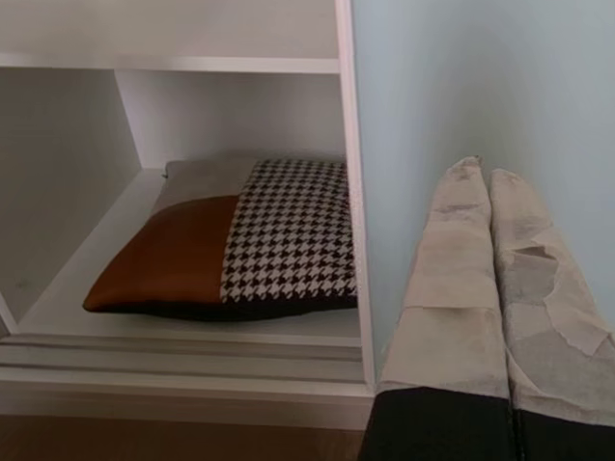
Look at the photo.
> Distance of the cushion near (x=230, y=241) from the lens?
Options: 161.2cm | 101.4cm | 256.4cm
101.4cm
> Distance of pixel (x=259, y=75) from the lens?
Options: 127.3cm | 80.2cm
127.3cm
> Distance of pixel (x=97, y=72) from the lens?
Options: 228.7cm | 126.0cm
126.0cm
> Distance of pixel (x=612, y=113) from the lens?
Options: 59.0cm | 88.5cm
59.0cm
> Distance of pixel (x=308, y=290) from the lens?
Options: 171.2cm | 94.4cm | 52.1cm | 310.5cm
94.4cm
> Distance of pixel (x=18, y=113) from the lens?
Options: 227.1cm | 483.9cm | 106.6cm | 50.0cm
106.6cm
